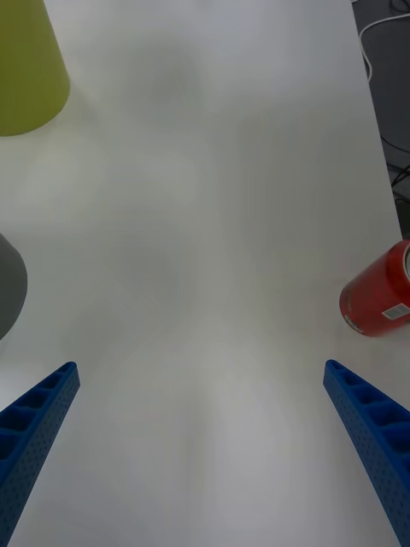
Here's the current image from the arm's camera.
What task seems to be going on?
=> Possibly picking up tabletop objects
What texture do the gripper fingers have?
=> Ribbed, with hollow slots
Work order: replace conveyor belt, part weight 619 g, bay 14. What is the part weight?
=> 619 g
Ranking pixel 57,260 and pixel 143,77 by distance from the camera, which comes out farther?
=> Farther: pixel 143,77
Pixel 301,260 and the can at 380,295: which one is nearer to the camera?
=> The can at 380,295, it seems.
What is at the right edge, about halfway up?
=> It is a red drink can.
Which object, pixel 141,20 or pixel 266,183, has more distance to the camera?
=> I'd go with pixel 141,20.
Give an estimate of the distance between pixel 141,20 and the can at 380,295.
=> roughly 55.7 cm
